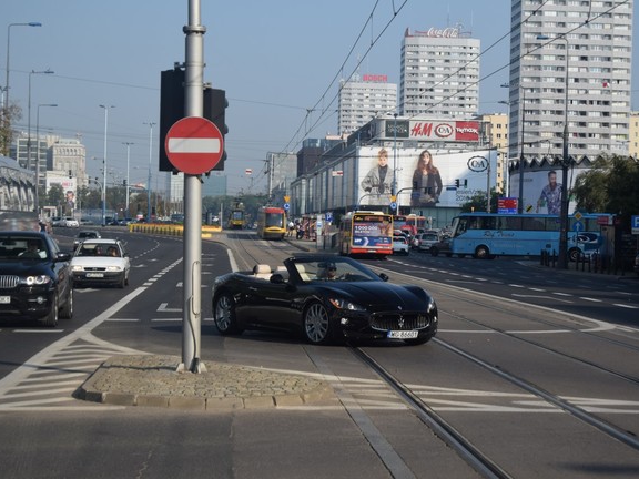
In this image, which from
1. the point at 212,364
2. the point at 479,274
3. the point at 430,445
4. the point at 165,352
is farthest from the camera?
the point at 479,274

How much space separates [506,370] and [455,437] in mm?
4161

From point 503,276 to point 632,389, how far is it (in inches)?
1270

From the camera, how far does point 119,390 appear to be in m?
9.20

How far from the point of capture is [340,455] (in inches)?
283

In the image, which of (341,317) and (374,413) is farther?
(341,317)

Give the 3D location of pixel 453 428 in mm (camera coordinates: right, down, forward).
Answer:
(1147, 1622, 8184)

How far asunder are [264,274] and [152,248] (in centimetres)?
5281

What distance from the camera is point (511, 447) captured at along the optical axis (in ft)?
24.6

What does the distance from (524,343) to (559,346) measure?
1.96 feet

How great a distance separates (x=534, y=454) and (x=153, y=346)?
766cm

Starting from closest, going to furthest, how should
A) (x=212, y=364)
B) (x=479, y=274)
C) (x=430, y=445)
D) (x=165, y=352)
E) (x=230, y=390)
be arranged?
(x=430, y=445), (x=230, y=390), (x=212, y=364), (x=165, y=352), (x=479, y=274)

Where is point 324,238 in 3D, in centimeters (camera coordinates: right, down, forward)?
(38, -4, 7256)

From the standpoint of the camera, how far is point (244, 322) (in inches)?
597

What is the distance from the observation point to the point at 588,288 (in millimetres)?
34560

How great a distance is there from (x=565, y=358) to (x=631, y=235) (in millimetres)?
41294

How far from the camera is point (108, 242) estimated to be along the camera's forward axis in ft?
95.4

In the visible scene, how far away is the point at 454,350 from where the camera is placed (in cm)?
1378

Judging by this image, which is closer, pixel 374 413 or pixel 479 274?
pixel 374 413

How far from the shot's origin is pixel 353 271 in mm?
15217

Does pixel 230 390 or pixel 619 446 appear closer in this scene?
pixel 619 446

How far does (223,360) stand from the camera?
1218cm

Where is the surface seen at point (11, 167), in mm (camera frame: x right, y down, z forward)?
(-11317, -2630, 35133)
